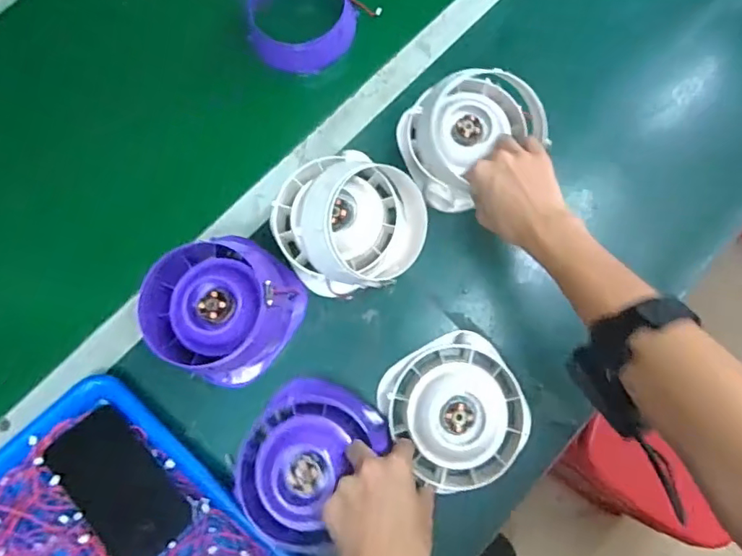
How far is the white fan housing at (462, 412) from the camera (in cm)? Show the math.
Opposite edges: (417, 349), (497, 480)
Actual size: about 15.1 cm
Size in the image = sqrt((497 - 417)^2 + (480 - 349)^2) = 153 px
Focal length: about 540 px
Distance = focal length * actual size / size in the image = 540 * 15.1 / 153 = 53.3 cm
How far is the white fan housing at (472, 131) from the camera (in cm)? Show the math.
Opposite edges: (414, 181), (526, 83)
Actual size: about 15.9 cm
Size in the image = sqrt((526 - 414)^2 + (181 - 83)^2) = 149 px
Distance = focal length * actual size / size in the image = 540 * 15.9 / 149 = 57.6 cm
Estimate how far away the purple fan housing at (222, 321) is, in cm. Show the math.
Opposite edges: (153, 264), (282, 350)
Actual size: about 15.3 cm
Size in the image = sqrt((282 - 153)^2 + (350 - 264)^2) = 155 px
Distance = focal length * actual size / size in the image = 540 * 15.3 / 155 = 53.3 cm
